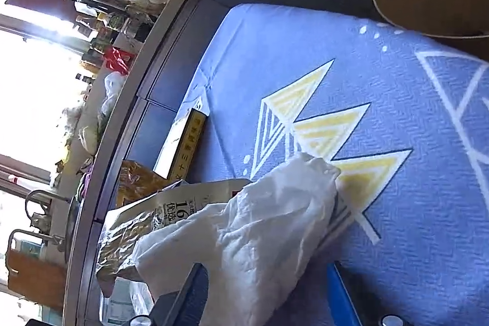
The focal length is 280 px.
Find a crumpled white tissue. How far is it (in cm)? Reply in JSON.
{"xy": [260, 240], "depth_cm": 13.2}
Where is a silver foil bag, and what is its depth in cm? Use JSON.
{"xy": [141, 226], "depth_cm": 17.5}
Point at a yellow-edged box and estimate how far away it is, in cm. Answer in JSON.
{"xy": [191, 140], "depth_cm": 29.5}
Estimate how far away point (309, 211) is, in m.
0.129
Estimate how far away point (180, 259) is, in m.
0.150
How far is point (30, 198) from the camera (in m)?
1.039
